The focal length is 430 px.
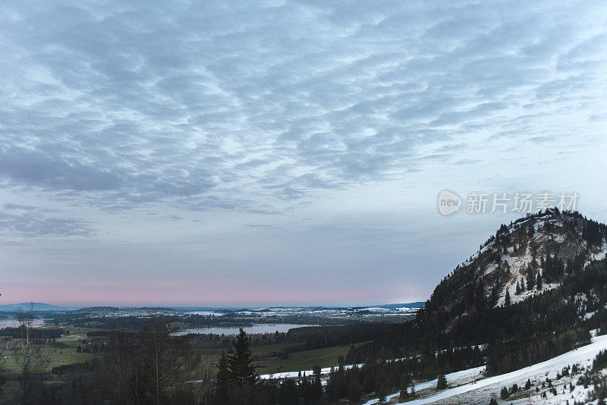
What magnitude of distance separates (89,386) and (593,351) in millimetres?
84085

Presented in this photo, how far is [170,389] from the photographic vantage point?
50.5 meters

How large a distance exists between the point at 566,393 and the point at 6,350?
79139 millimetres

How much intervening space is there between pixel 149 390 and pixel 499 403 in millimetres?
46780

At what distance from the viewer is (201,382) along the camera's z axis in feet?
235

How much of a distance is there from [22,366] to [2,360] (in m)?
2.42

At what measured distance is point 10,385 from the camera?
62.2 m

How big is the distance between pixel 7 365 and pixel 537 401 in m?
80.4

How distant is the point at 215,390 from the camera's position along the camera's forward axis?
58375 mm

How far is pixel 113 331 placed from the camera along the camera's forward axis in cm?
7369

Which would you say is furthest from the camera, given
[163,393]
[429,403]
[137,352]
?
[429,403]

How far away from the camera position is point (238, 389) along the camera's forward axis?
4769 cm

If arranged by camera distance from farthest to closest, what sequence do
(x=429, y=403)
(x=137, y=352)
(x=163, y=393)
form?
(x=429, y=403), (x=137, y=352), (x=163, y=393)

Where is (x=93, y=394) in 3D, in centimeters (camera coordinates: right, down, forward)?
(-3021, 2759, 6159)

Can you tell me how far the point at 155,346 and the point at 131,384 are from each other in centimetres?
988

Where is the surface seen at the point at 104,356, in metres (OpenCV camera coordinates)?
(-32.69, 25.22, 70.19)

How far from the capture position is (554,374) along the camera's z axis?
66625 mm

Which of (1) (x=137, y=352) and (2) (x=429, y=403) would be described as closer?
(1) (x=137, y=352)

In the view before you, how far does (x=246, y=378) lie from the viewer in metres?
56.7

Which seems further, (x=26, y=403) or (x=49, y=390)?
(x=49, y=390)

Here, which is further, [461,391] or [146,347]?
[461,391]

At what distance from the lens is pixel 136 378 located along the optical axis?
48688mm

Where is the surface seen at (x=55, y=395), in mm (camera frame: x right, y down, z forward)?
(-41307, 32198, 71312)
